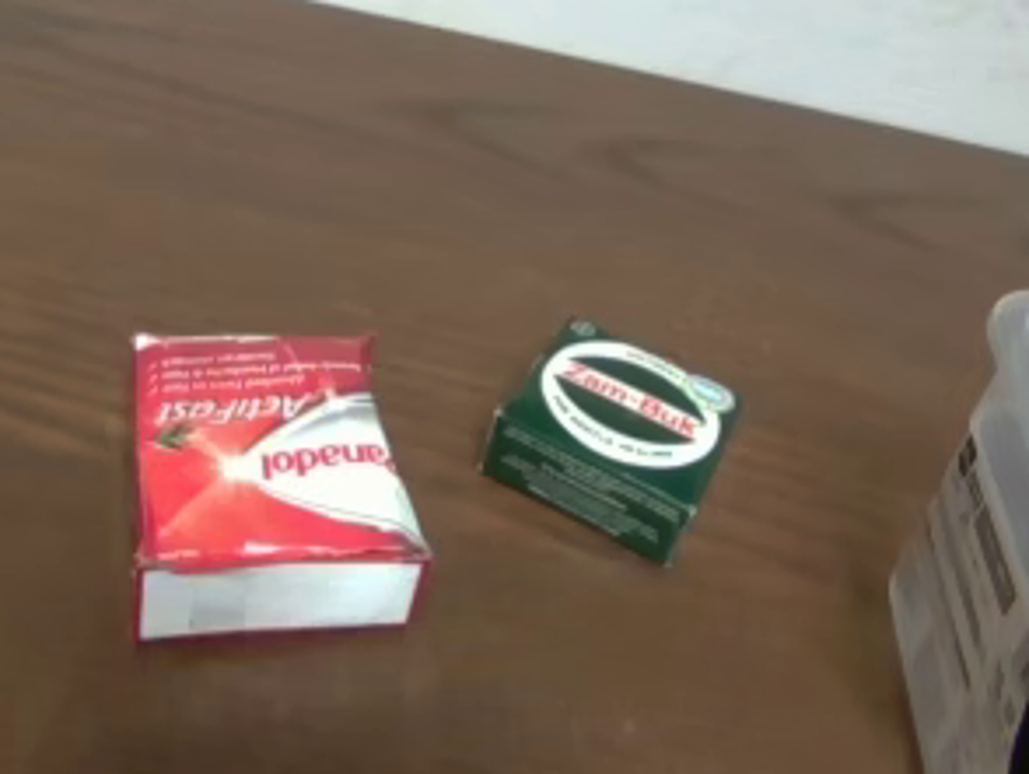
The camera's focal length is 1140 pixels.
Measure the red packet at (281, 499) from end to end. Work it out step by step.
Actual size ≈ 8.0 cm
Endpoints: (279, 339), (284, 629)
Apparent size = √((284 − 279)² + (629 − 339)²) = 290 px
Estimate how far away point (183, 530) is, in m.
0.265
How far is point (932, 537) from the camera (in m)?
0.315
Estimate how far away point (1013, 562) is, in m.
0.266
